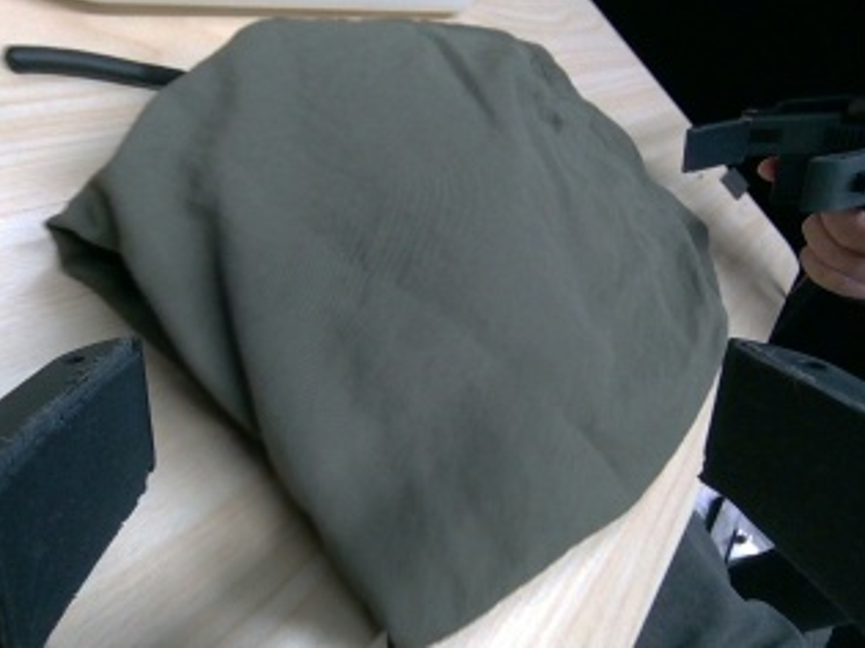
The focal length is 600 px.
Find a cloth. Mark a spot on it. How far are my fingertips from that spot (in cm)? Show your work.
Where the fingertips would meet: at (427, 358), depth ~ 11.4 cm
Cloth: at (377, 226), depth ~ 14.7 cm
Ahead = object depth - fingertip depth = 14.7 - 11.4 = 3.3 cm
Right of the fingertips ~ -0.9 cm
Down from the fingertips ~ -3.0 cm
Total distance = sqrt(ahead**2 + right**2 + down**2) = sqrt(3.3**2 + (-0.9)**2 + (-3.0)**2) = 4.5 cm
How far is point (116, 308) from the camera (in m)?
0.142
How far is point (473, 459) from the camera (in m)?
0.142
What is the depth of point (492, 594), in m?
0.143
